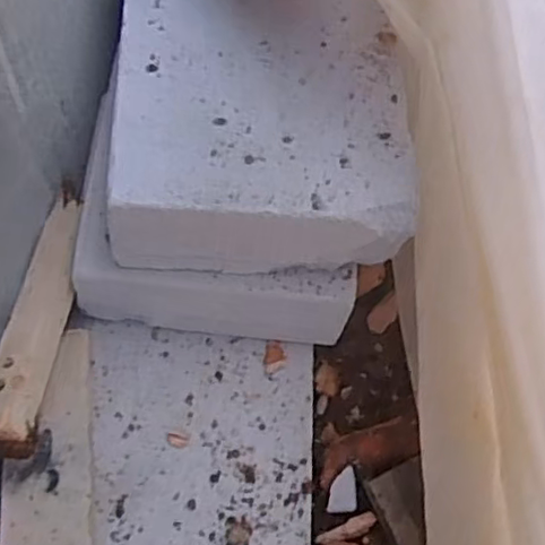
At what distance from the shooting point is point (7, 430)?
408mm

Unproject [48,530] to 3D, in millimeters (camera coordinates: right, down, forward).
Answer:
(-138, 159, 433)

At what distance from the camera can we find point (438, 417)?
17.22 inches

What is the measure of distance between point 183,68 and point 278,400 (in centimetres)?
24.8

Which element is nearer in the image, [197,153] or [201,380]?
[197,153]

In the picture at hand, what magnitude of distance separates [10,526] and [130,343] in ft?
0.511

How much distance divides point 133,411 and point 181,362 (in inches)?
2.00

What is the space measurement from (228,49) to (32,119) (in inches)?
5.84

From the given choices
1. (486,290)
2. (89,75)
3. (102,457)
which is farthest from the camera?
(89,75)

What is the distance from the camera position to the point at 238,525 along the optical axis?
481 millimetres

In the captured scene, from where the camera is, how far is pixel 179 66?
48.4 cm

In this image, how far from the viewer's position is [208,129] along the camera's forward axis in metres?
0.461

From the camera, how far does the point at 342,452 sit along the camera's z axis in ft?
1.748

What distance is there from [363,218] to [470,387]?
0.413 feet

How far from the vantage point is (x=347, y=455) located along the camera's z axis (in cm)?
53.2

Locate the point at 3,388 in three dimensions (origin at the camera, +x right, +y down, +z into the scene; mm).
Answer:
(-160, 69, 425)

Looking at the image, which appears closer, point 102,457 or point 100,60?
point 102,457

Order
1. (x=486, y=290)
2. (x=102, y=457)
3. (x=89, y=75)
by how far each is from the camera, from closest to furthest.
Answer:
(x=486, y=290) → (x=102, y=457) → (x=89, y=75)

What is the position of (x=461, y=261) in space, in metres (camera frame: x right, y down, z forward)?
(0.122, -0.007, 0.448)

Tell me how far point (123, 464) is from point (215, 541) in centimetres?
8.4

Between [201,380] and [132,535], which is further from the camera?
[201,380]

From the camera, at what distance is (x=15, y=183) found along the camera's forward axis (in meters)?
0.496

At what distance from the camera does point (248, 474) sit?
502 millimetres
